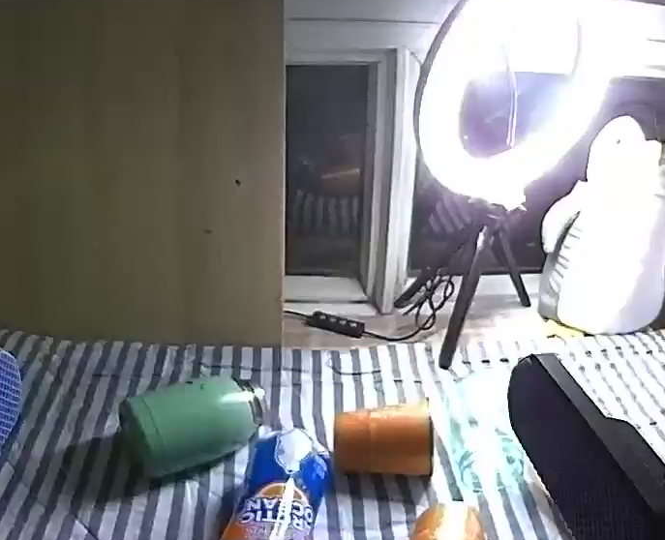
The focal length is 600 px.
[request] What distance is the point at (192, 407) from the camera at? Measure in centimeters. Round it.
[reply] 50 centimeters
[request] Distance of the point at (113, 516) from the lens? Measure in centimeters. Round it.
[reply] 45 centimeters
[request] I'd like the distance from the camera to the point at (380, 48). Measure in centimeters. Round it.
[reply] 65 centimeters
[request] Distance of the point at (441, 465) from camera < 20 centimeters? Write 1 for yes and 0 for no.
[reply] 0
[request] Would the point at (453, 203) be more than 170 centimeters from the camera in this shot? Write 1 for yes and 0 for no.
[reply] 0
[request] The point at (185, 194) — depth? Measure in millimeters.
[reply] 644 millimeters
